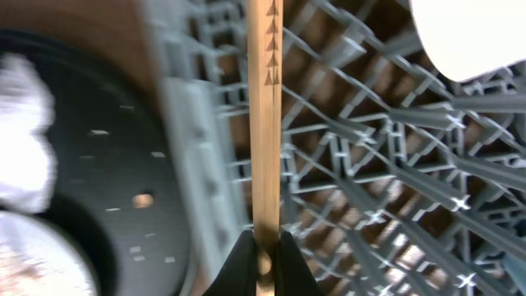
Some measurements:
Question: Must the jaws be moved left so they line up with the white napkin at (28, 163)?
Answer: Yes

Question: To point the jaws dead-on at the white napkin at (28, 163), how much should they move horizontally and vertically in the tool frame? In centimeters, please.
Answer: left by 23.0; down by 5.1

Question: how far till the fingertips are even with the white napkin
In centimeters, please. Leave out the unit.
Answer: 15.6

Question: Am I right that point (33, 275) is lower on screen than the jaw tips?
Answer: Yes

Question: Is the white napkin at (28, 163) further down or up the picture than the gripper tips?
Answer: Up

